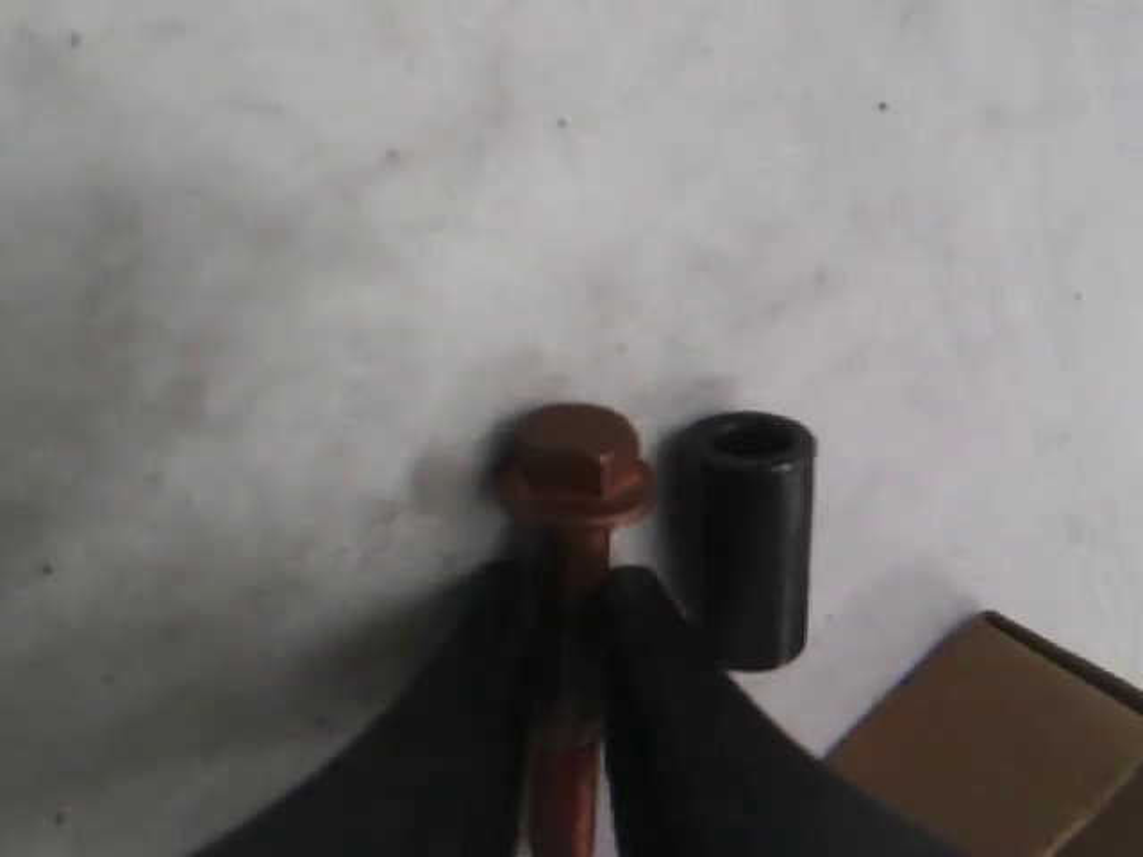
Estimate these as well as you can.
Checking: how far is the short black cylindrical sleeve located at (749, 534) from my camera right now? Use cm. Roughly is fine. 11 cm
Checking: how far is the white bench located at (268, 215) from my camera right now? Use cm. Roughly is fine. 9 cm
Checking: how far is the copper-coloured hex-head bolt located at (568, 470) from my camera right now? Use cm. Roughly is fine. 10 cm
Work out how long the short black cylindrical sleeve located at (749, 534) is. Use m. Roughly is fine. 0.03 m
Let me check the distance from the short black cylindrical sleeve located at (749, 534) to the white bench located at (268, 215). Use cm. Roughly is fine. 7 cm
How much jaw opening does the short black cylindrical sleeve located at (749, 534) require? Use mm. 16 mm
